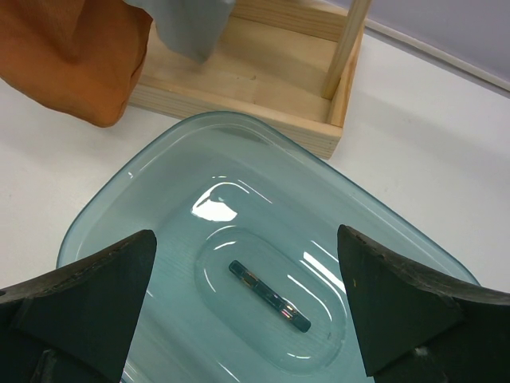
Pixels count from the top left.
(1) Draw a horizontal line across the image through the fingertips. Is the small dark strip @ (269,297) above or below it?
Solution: The small dark strip @ (269,297) appears below the fingertips in the image.
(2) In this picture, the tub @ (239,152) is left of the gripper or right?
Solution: Left, as far as I can tell.
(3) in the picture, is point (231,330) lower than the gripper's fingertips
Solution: Yes.
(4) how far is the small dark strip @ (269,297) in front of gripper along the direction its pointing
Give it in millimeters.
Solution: 47 millimeters in the pointing direction.
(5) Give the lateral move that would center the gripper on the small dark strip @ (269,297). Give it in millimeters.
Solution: For the small dark strip @ (269,297): 19 millimeters to the right.
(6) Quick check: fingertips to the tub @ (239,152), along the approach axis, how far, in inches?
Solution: Looks like 7.8 inches.
